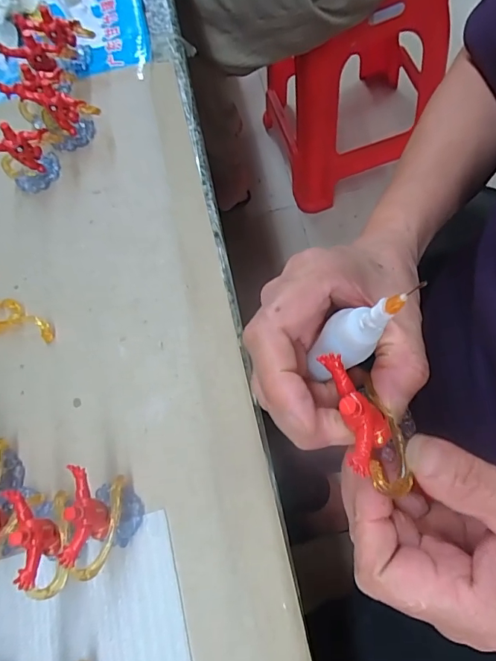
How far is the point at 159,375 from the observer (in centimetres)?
29.7

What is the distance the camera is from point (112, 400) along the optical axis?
298 millimetres

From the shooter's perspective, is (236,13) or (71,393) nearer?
(71,393)

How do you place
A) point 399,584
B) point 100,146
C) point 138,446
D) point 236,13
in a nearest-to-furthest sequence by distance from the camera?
point 399,584, point 138,446, point 100,146, point 236,13

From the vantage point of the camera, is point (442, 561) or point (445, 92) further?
point (445, 92)

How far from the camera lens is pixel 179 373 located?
0.295m

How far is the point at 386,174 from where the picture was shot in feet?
3.701

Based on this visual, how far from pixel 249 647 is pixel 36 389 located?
0.215 m

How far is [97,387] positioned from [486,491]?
24.4 cm

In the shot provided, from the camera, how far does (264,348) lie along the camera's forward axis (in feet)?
0.554

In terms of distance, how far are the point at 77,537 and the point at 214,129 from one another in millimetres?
839

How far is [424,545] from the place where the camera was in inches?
6.57

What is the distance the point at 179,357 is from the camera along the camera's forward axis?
0.301 m

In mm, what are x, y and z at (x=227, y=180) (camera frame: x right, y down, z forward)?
(-44, -333, 992)

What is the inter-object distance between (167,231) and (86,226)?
0.066m

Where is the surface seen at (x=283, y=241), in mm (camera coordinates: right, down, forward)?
(95, -234, 1152)

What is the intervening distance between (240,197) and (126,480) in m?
0.887

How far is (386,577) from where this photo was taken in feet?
0.502

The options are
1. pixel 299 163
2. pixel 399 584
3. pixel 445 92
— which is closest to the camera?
pixel 399 584

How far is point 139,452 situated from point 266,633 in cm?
12.9

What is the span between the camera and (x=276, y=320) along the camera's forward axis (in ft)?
0.571

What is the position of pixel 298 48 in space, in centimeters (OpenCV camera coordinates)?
(8.9, -49.1, 77.8)

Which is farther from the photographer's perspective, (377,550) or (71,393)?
(71,393)
